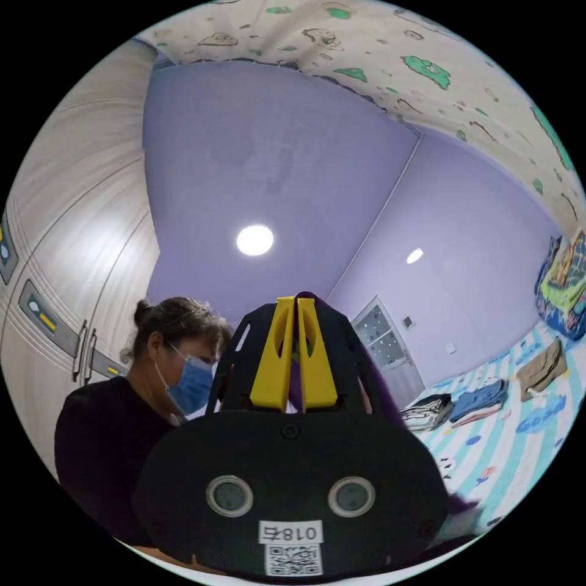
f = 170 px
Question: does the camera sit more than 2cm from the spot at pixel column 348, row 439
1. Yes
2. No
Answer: 1

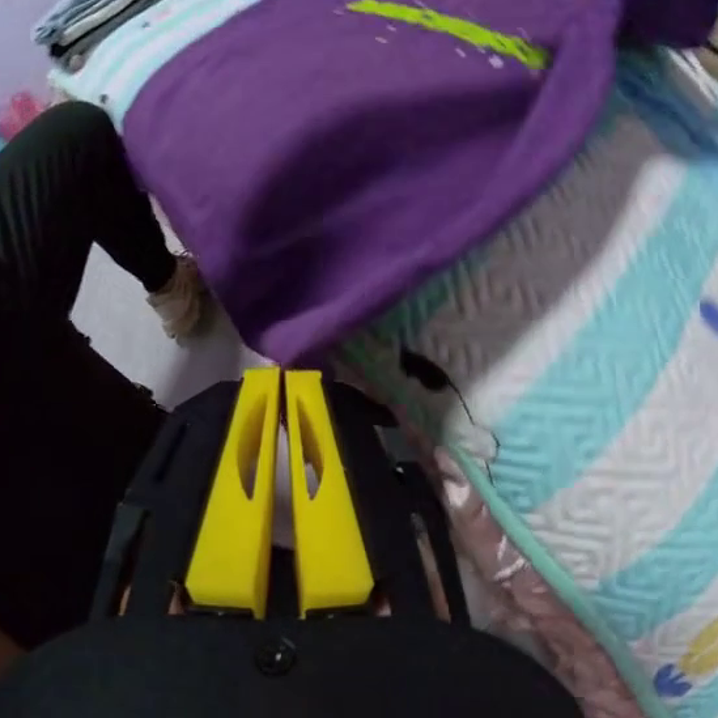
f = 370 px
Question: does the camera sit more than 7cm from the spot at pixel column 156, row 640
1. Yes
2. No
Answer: 2

